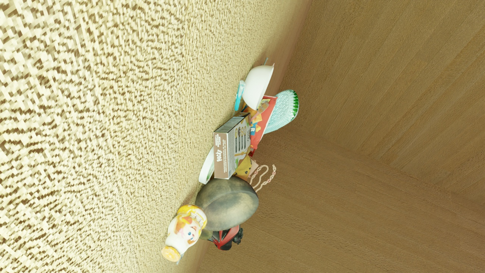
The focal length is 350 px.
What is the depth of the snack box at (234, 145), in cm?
79.7
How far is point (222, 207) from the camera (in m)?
0.84
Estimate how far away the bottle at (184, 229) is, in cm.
65.7
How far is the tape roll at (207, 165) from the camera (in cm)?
79.4
